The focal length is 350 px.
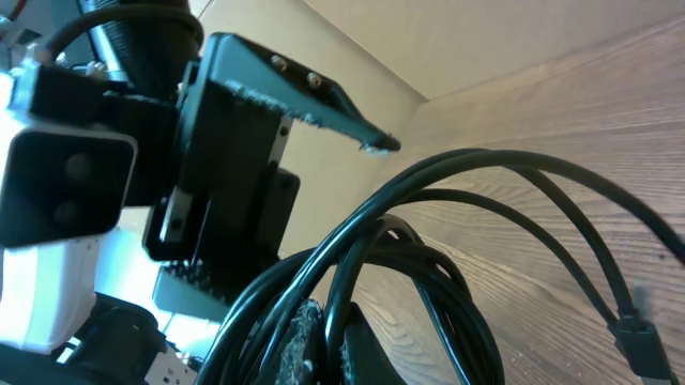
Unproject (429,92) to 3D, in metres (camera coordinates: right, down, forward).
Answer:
(0.257, -0.281, 0.990)

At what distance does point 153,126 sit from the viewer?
0.147m

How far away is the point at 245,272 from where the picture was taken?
0.171 meters

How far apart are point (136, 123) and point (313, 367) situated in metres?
0.122

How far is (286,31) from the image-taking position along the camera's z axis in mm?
973

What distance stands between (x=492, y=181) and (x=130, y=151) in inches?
22.23

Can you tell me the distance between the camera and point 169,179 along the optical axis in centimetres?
15.4

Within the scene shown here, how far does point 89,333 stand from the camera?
1.134ft

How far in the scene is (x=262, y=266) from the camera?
183 millimetres

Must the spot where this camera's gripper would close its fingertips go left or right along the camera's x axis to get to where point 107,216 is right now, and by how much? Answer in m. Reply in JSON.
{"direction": "left", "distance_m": 0.087}

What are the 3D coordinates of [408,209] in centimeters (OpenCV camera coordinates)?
(15.6, 4.1, 79.0)

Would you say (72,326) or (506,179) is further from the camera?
(506,179)

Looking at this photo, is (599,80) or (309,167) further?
(309,167)

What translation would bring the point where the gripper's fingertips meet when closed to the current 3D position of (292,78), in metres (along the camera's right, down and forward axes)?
(-0.017, -0.077, 0.035)

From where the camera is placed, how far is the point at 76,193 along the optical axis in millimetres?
117

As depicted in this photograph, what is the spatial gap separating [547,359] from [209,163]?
39.0cm

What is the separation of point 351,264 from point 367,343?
0.027m

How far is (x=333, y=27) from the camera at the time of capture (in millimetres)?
1000

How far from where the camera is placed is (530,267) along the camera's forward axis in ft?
1.417

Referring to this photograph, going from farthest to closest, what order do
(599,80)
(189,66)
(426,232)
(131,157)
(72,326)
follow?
1. (426,232)
2. (599,80)
3. (72,326)
4. (189,66)
5. (131,157)

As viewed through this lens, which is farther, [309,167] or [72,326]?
[309,167]

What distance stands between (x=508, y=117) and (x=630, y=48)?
0.196 metres

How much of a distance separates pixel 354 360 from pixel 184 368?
16.38 inches

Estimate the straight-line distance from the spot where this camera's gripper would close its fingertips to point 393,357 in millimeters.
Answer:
543

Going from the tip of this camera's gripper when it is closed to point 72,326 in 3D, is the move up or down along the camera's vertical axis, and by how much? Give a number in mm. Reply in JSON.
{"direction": "down", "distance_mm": 90}

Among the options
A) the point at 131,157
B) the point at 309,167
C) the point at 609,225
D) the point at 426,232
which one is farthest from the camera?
the point at 309,167

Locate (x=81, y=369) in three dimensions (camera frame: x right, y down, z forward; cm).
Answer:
(-23.7, 16.5, 31.7)
